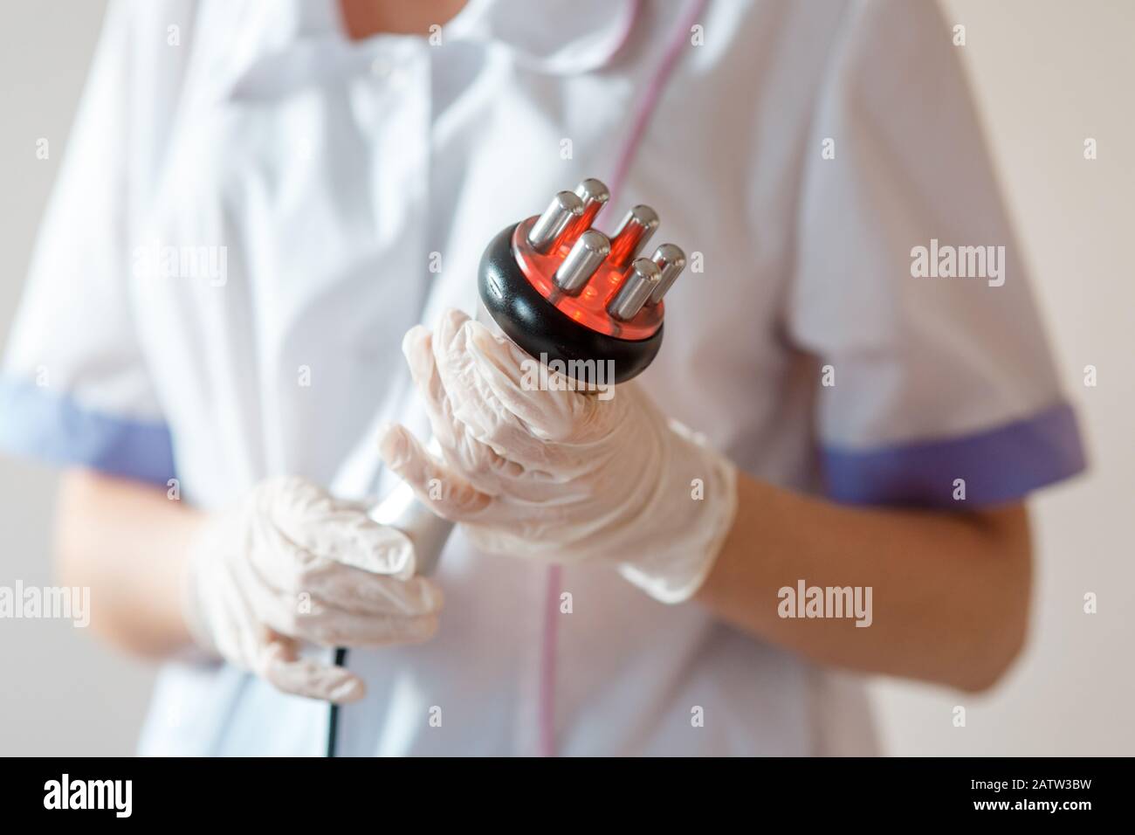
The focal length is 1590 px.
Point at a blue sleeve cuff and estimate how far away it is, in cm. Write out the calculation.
Position in the image: (961, 458)
Edges: (828, 486), (1082, 446)
Size in the image = √((1082 - 828)² + (486 - 446)²) = 257 px
Actual size ≈ 12.2 cm
Distance from the camera = focal length × actual size / size in the image = 1590 × 12.2 / 257 = 75.5 cm
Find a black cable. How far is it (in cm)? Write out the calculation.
Position in the image: (335, 707)
Edges: (329, 755), (341, 646)
Size in the image = √((341 - 329)² + (755 - 646)²) = 110 px
Actual size ≈ 4.8 cm
Distance from the camera = focal length × actual size / size in the image = 1590 × 4.8 / 110 = 69.4 cm
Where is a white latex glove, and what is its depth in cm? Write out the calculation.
Position in the image: (560, 465)
Edges: (411, 373), (721, 543)
Size in the image = √((721 - 411)² + (543 - 373)²) = 354 px
Actual size ≈ 13.9 cm
Distance from the camera = focal length × actual size / size in the image = 1590 × 13.9 / 354 = 62.4 cm
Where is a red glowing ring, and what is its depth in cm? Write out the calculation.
Position in the image: (588, 295)
Edges: (512, 245), (653, 335)
Size in the image = √((653 - 512)² + (335 - 245)²) = 167 px
Actual size ≈ 5.7 cm
Distance from the camera = focal length × actual size / size in the image = 1590 × 5.7 / 167 = 54.3 cm
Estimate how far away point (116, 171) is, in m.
0.819
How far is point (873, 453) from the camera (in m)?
0.757
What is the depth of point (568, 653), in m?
0.748
